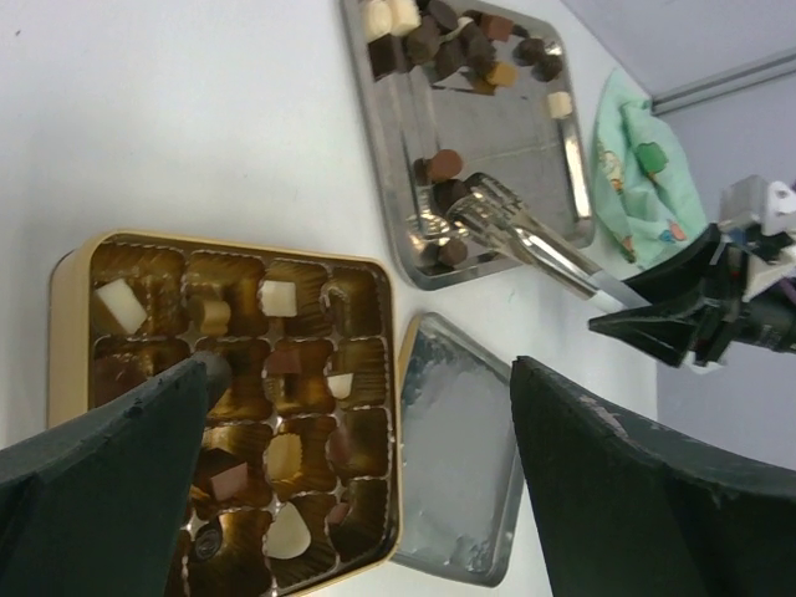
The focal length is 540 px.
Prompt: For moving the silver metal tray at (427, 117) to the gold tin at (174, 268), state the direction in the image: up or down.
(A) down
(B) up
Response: (A) down

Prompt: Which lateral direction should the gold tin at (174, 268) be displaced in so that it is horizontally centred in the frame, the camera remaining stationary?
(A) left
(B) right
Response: (B) right

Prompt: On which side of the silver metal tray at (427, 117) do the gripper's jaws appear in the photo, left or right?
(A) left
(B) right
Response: (A) left

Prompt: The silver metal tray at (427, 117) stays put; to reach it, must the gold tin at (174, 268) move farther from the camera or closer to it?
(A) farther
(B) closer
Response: (A) farther

